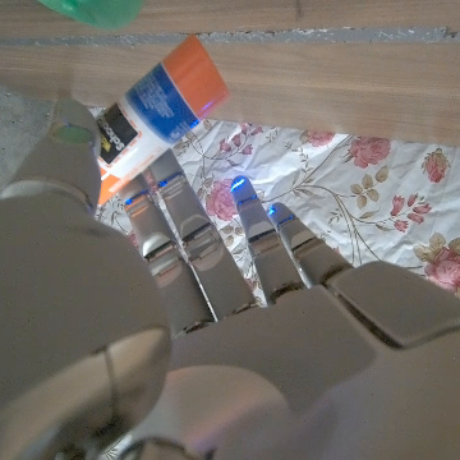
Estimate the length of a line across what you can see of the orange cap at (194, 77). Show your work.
Actual span ≈ 1.6 cm
Opposite edges: (178, 88), (214, 65)
Span in pixels = sqrt((214 - 178)^2 + (88 - 65)^2) = 43 px
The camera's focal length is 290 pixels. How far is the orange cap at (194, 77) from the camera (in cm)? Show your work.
Depth = focal length * actual span / span in pixels = 290 * 1.6 / 43 = 10.8 cm
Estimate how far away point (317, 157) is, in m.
0.512
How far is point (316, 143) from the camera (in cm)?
50.8
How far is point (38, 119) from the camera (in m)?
0.768
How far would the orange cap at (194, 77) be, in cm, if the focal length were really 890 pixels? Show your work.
Depth = focal length * actual span / span in pixels = 890 * 1.6 / 43 = 33.1 cm
